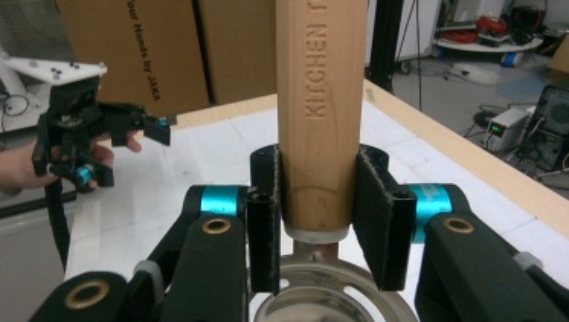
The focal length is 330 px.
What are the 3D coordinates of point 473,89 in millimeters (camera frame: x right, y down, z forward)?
(1252, -475, 2192)

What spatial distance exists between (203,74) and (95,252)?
164.2 cm

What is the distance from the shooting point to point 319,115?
89 millimetres

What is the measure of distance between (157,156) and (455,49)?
2897mm

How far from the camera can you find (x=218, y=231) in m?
0.064

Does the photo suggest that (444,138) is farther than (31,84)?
No

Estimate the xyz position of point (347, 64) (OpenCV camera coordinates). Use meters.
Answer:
(0.016, -0.025, 0.087)

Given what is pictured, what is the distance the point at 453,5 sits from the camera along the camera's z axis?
2709mm

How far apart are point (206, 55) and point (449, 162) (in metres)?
1.590

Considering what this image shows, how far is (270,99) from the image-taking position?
0.698 meters

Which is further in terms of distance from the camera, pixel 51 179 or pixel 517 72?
pixel 517 72

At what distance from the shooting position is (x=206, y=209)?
3.06 inches

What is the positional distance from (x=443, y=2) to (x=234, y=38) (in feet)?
6.069

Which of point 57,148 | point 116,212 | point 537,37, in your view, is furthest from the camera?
point 537,37

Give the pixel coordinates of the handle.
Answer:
(318, 92)

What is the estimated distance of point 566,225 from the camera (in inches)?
15.21

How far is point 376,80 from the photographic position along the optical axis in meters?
1.567

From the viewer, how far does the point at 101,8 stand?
150.9 cm
